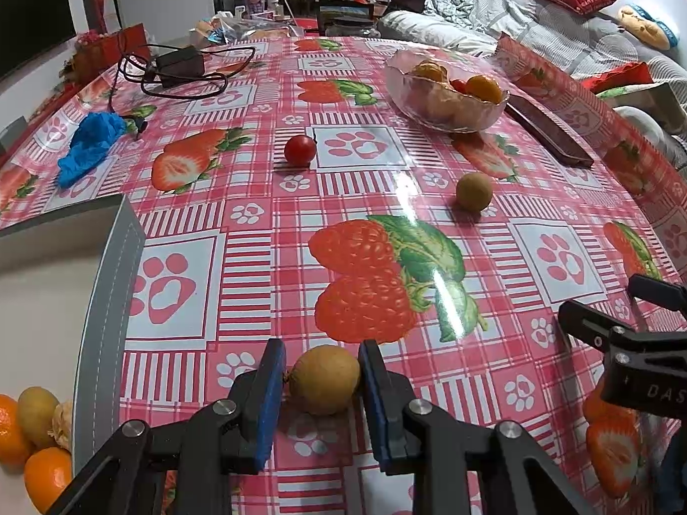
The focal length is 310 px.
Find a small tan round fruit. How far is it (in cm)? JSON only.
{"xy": [324, 379], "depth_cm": 10.0}
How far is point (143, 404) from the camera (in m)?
0.110
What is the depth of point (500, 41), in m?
0.419
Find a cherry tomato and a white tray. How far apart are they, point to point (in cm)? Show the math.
Cherry tomato: at (300, 150), depth ≈ 19.2 cm
White tray: at (104, 312), depth ≈ 11.0 cm
Offset across the image ≈ 12.8 cm
Depth offset = 19.2 − 11.0 = 8.2 cm
Distance = √(offset across the image² + depth offset²) = √(12.8² + 8.2²) = 15.2 cm
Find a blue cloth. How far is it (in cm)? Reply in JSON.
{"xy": [89, 145], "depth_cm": 22.8}
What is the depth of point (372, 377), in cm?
9.4
